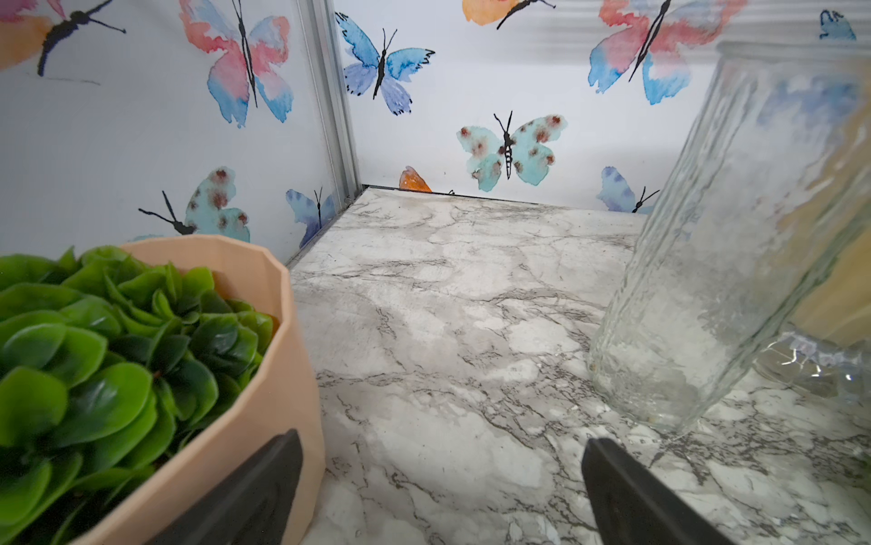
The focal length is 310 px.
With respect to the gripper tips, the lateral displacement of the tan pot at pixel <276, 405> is 6 cm to the left.
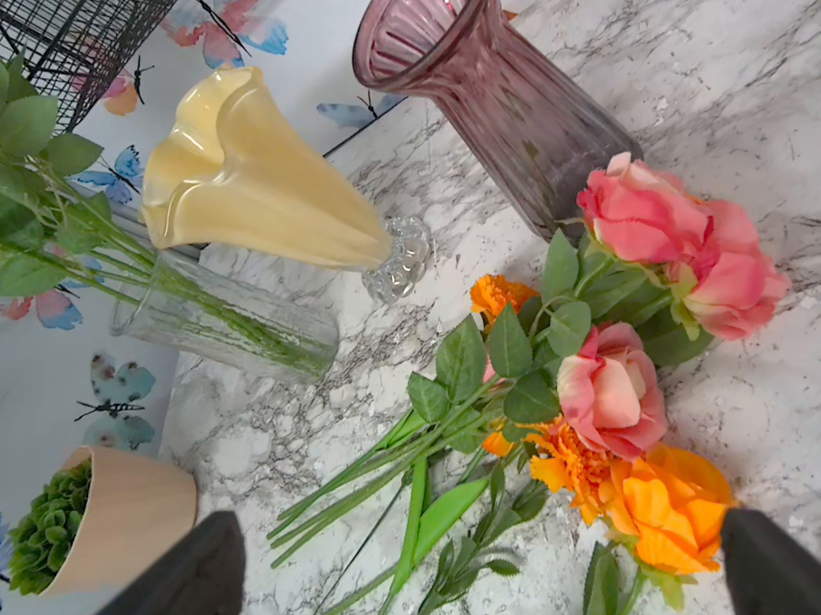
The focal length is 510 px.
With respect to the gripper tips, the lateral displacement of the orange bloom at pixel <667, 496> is 10 cm to the right.
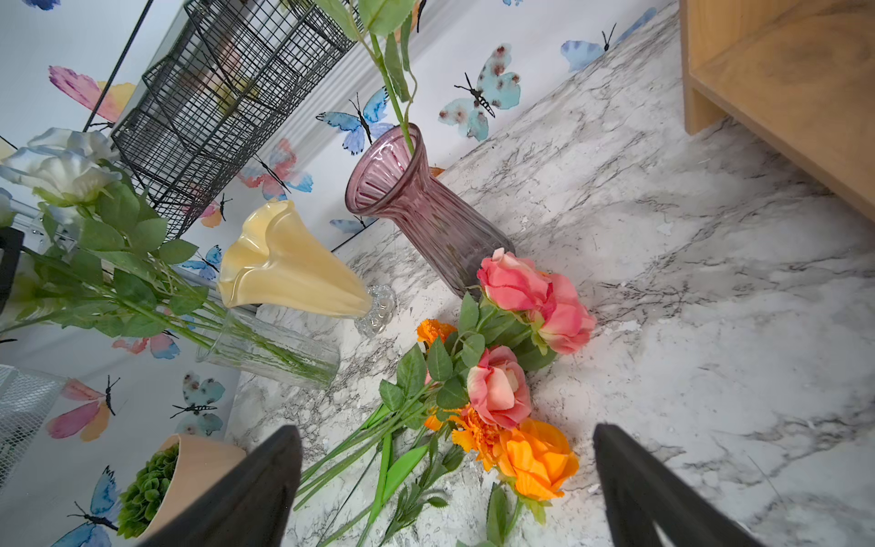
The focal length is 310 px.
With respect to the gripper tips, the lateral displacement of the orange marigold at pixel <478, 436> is 4 cm to the right.
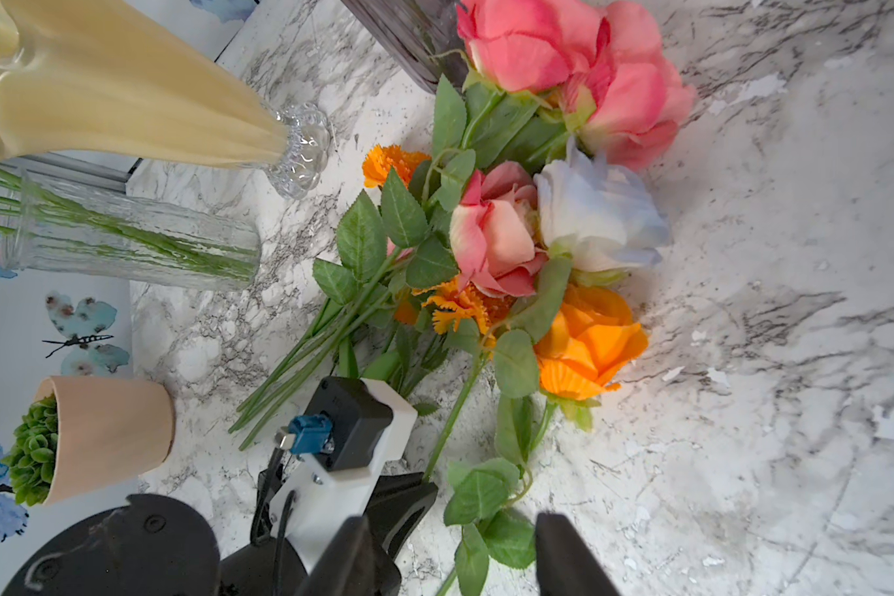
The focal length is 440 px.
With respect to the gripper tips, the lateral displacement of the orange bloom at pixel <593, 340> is 7 cm to the right.
